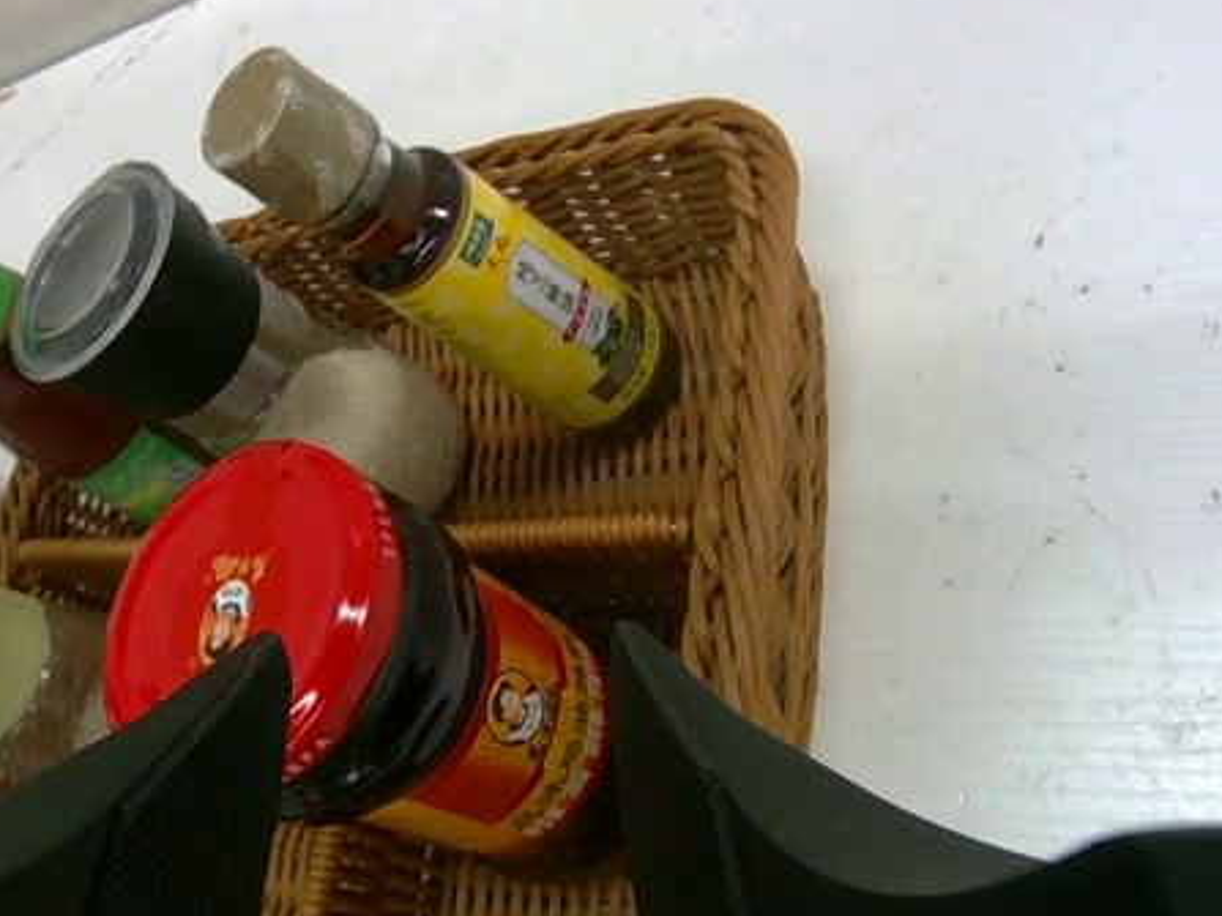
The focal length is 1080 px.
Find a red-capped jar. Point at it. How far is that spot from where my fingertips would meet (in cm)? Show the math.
Where the fingertips would meet: at (446, 652), depth: about 14.9 cm
Red-capped jar: at (444, 701), depth: about 18.9 cm
Ahead = object depth - fingertip depth = 18.9 - 14.9 = 4.0 cm
Right of the fingertips: about -0.2 cm
Down from the fingertips: about 1.4 cm
Total distance = sqrt(ahead^2 + right^2 + down^2) = sqrt(4.0^2 + (-0.2)^2 + 1.4^2) = 4.2 cm
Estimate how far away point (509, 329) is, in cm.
26.8
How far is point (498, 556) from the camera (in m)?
0.272
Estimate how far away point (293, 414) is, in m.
0.304
